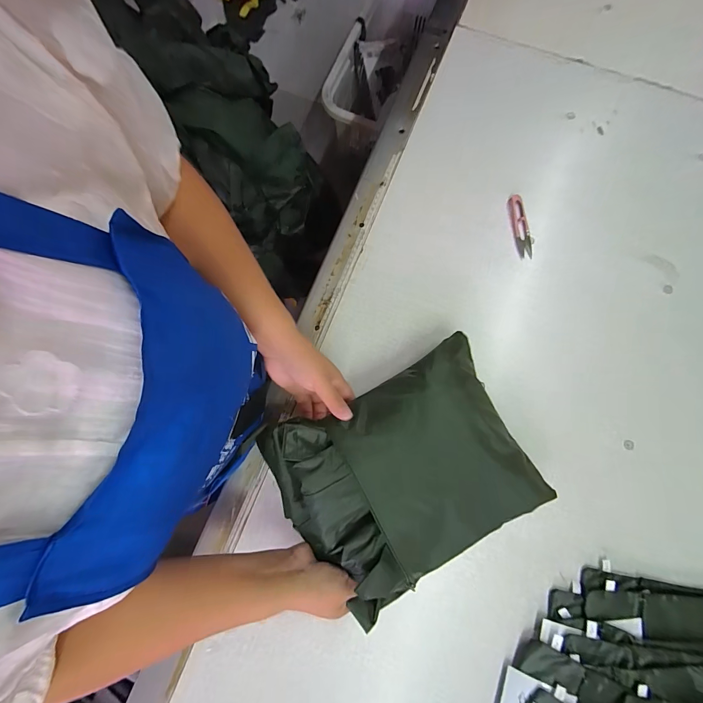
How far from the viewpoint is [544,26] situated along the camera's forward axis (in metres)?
0.638

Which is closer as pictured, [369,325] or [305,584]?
[305,584]

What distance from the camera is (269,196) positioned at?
89.4 centimetres

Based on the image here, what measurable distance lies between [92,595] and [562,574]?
0.519 m

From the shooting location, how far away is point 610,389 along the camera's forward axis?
503 mm

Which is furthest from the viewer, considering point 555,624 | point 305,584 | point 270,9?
point 270,9

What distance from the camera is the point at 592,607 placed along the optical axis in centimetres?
42.9

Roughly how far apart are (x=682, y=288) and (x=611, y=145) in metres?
0.272

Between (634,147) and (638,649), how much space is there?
2.448ft

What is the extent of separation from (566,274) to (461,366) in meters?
0.256

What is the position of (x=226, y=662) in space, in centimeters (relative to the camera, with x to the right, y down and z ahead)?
(-16.4, 40.8, 44.5)

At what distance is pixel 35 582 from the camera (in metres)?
0.154

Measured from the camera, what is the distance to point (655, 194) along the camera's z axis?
562 millimetres

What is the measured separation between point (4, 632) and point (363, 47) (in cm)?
153.5

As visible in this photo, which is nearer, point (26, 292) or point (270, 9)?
point (26, 292)

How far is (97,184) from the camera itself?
178mm

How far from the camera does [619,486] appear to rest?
467 millimetres

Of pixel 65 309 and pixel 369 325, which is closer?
pixel 65 309

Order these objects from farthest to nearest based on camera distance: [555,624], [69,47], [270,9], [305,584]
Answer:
1. [270,9]
2. [555,624]
3. [305,584]
4. [69,47]

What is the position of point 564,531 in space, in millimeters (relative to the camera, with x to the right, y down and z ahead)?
(286, 242, 457)

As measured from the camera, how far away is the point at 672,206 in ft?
1.841

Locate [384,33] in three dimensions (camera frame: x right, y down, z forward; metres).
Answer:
(0.122, -1.178, 1.260)

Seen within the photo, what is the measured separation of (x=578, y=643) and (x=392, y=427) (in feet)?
1.175
